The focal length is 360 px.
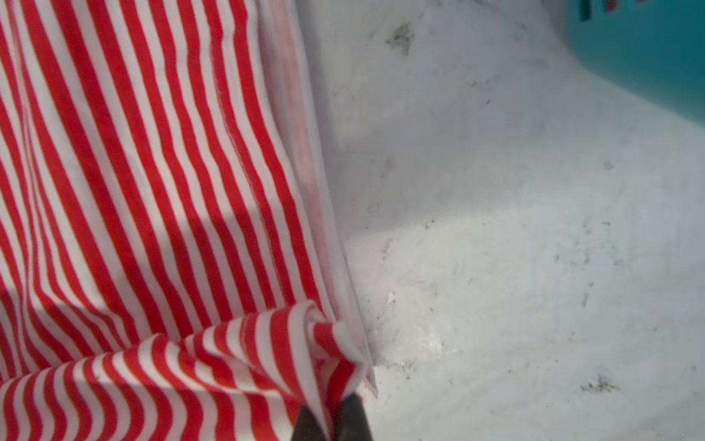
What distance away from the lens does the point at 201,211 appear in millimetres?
128

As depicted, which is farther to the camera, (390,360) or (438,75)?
(390,360)

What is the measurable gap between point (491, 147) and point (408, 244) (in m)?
0.042

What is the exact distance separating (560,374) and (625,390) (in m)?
0.027

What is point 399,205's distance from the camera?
133mm

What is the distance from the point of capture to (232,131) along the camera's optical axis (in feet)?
0.387

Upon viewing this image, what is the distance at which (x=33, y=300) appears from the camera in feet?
0.441

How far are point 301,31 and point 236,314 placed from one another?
9.7cm

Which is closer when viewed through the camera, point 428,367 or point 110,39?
point 110,39

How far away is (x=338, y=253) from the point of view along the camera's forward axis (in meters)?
0.134

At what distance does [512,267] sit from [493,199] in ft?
0.084

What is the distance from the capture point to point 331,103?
12.3 cm

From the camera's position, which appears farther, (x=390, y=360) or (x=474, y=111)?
(x=390, y=360)

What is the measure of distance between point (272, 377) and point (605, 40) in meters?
0.128

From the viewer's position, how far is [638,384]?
0.509ft

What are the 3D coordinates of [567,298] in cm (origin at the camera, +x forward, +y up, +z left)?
(14.4, -2.7, -8.1)

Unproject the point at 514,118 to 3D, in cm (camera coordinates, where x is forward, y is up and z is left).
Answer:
(12.6, 3.2, -5.4)

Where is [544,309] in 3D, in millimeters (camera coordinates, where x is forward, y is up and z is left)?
(145, -31, -72)

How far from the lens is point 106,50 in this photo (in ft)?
0.370

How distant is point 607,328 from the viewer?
14.8 cm

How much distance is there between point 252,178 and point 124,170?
0.047 meters
